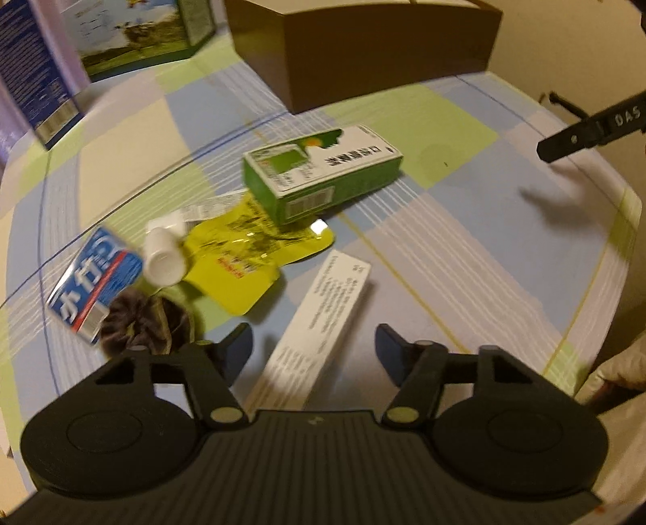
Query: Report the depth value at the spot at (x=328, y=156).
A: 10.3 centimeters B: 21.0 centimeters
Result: B
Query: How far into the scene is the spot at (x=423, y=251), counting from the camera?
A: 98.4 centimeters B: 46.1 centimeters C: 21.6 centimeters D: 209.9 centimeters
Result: C
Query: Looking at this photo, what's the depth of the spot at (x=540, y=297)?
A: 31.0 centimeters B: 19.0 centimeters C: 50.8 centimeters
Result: B
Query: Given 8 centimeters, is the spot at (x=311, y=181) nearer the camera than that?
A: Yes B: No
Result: B
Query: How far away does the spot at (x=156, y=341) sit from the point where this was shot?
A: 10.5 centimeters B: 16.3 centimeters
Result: B
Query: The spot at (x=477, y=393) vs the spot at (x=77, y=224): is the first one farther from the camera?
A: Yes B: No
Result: B
